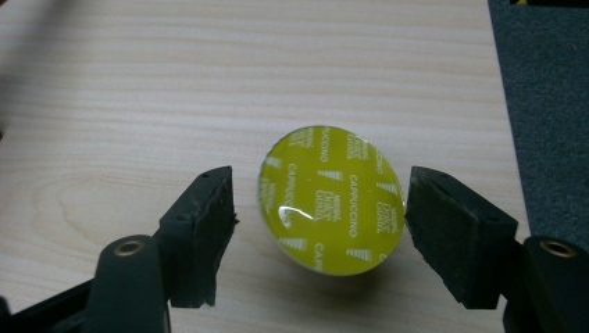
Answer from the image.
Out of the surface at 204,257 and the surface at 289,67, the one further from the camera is the surface at 289,67.
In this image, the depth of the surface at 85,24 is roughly 0.19m.
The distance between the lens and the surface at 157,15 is 0.19m.
